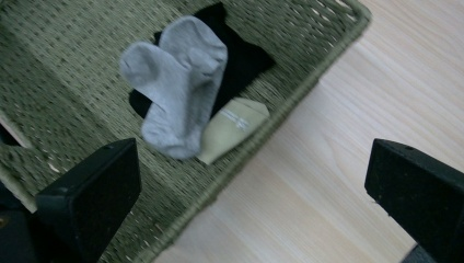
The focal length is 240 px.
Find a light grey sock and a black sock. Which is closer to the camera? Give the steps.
Light grey sock: at (174, 72), depth ≈ 22.7 cm
Black sock: at (250, 61), depth ≈ 27.1 cm
Comparison: 22.7 < 27.1
Answer: light grey sock
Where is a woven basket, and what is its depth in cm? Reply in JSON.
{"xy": [67, 112], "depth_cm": 29.7}
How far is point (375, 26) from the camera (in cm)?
28.4
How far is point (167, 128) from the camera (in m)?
0.238
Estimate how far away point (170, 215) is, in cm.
27.2
